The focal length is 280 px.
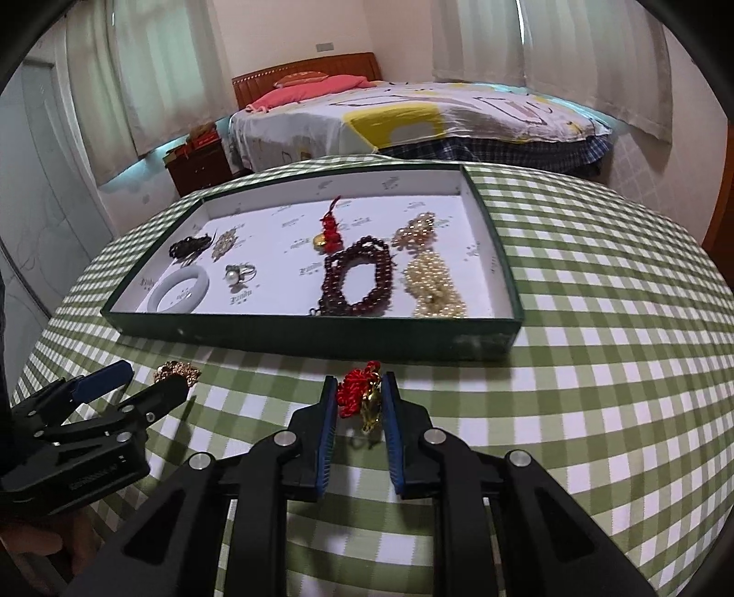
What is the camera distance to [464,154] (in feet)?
1.71

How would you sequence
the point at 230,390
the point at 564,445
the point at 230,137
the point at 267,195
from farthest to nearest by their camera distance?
the point at 230,137, the point at 267,195, the point at 230,390, the point at 564,445

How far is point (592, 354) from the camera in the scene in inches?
4.84

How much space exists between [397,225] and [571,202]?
0.23 m

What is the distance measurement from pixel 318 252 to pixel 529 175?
0.955ft

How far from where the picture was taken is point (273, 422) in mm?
133

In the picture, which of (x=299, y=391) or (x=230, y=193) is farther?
(x=230, y=193)

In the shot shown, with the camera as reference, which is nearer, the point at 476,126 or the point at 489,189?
the point at 489,189

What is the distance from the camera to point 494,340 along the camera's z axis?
12.0 centimetres

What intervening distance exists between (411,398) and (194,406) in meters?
0.13

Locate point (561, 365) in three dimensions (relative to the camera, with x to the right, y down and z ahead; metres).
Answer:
(0.114, 0.028, 0.124)

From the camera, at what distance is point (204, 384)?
6.09 inches

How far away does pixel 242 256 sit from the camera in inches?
9.61

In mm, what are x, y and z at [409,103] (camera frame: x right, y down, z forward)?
(109, -443, 458)

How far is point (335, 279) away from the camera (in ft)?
0.61

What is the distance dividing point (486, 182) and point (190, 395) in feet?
1.16

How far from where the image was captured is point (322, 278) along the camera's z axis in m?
0.20
